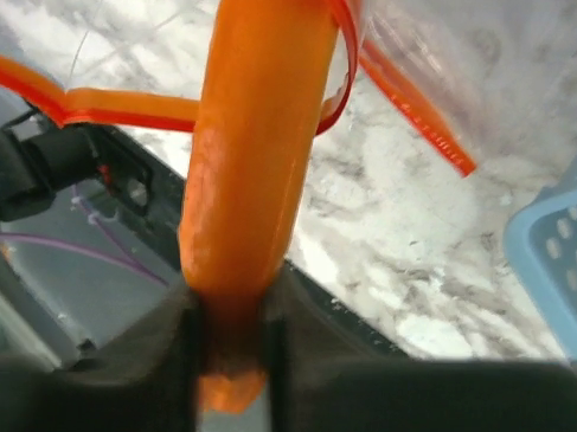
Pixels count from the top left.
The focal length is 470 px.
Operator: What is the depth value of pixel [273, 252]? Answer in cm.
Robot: 11.4 cm.
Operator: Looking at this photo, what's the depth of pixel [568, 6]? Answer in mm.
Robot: 205 mm.
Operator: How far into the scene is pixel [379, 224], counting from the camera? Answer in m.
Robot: 0.319 m.
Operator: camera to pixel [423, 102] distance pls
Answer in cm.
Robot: 26.1 cm.
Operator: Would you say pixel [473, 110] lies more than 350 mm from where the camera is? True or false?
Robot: False.
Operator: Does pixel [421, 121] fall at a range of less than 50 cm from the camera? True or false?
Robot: True.
